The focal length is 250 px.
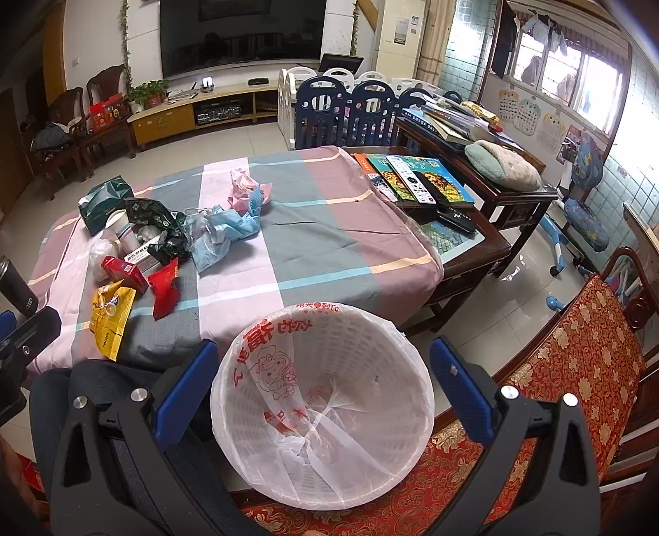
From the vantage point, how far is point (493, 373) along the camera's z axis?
0.75 meters

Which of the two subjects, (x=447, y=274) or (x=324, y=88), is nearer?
(x=447, y=274)

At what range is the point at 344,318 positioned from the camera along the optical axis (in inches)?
14.29

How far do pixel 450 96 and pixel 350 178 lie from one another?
2645 mm

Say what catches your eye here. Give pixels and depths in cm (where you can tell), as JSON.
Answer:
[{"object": "red patterned chair", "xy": [577, 371]}, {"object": "plastic liner", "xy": [325, 408], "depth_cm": 44.8}]

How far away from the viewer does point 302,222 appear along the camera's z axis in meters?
0.49

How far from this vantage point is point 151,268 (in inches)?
15.36

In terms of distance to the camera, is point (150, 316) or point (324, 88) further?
point (324, 88)

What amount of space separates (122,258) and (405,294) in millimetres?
558

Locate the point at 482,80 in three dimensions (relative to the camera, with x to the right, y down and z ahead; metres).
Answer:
(1.620, -1.935, 1.700)

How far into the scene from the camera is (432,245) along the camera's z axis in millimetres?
451

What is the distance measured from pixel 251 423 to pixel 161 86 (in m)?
2.66

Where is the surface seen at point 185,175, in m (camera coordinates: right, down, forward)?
(-0.393, -0.255, 0.594)

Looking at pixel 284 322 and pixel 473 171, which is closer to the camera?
pixel 284 322

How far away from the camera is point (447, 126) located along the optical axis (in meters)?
0.66

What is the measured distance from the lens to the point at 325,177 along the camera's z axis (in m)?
0.61

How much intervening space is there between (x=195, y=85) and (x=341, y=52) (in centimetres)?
161.7

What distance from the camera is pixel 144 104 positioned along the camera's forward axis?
1549 millimetres
